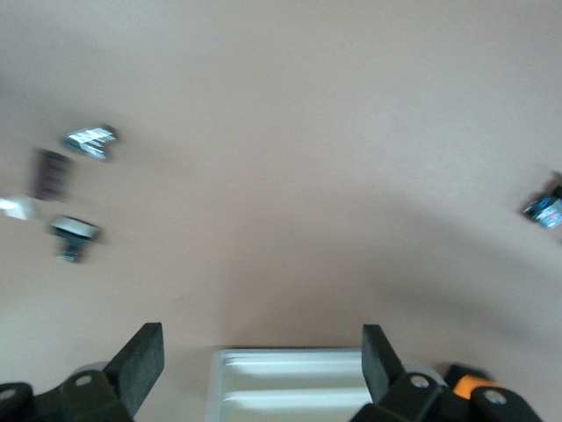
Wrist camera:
<question>Straight-line distance, pixel <458, 78> to pixel <89, 212>? [centimeters] No need to be exact.</question>
<answer>54 cm</answer>
<question>Straight-line distance, pixel <190, 372> to pixel <79, 61>? [centimeters] No need to be exact.</question>
<answer>49 cm</answer>
<question>Straight-line distance, pixel <156, 122> to pixel <183, 22>? [centimeters] No need to be exact.</question>
<answer>13 cm</answer>
